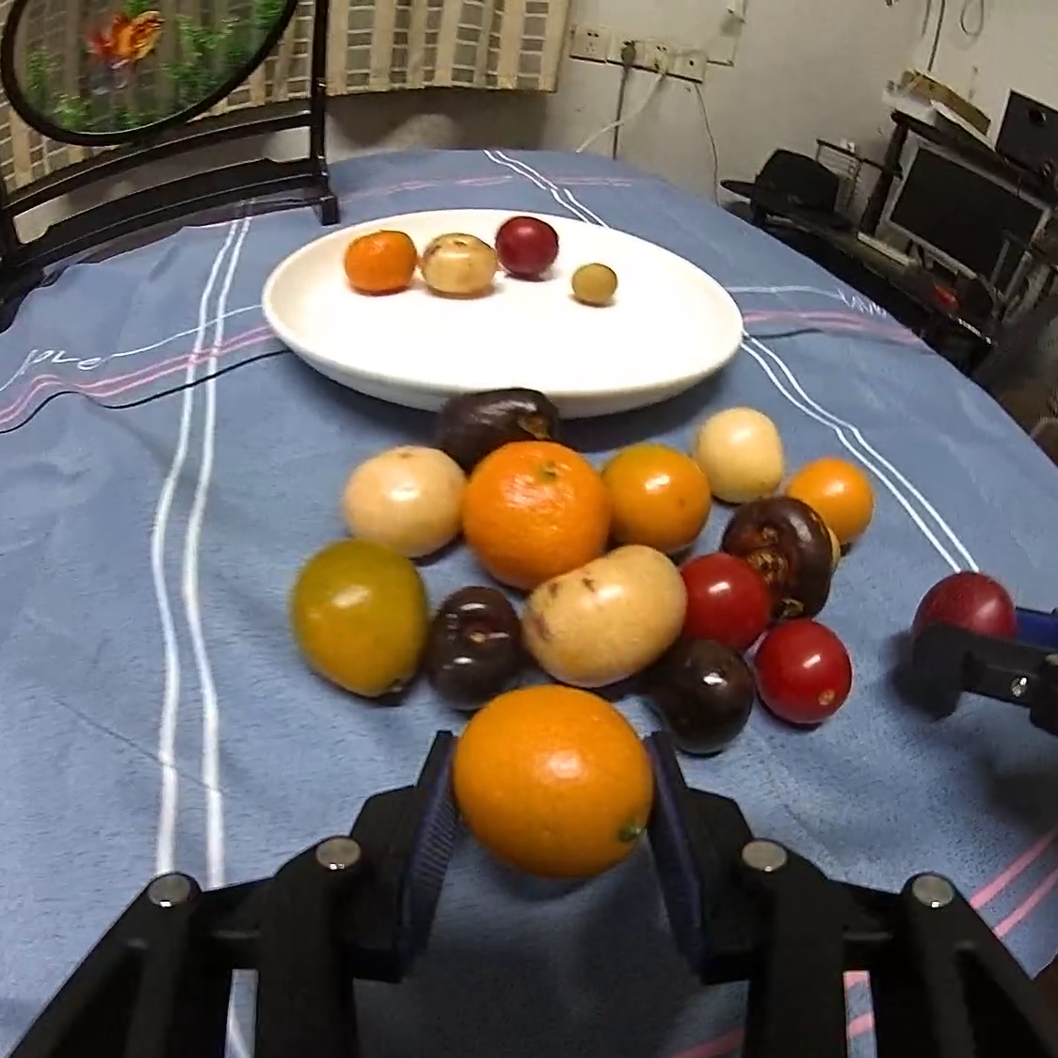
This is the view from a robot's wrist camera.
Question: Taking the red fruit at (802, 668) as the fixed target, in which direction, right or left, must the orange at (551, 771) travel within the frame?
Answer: right

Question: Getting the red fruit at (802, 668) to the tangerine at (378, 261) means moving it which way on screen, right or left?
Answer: left

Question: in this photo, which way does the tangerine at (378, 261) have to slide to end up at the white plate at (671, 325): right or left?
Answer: right

